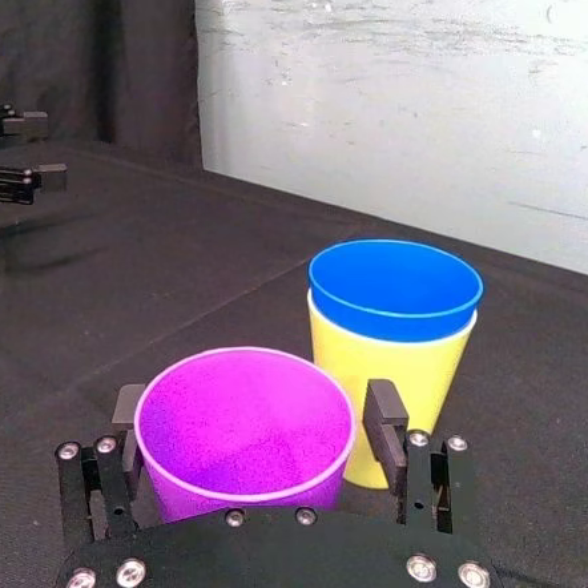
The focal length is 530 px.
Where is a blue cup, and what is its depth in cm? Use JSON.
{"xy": [385, 289], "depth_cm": 23.4}
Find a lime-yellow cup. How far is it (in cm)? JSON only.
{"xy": [421, 369], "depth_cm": 18.3}
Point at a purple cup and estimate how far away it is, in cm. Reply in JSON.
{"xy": [246, 425], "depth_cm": 19.5}
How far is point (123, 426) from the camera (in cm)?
16.5
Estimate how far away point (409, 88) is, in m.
0.709
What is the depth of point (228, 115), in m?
0.991
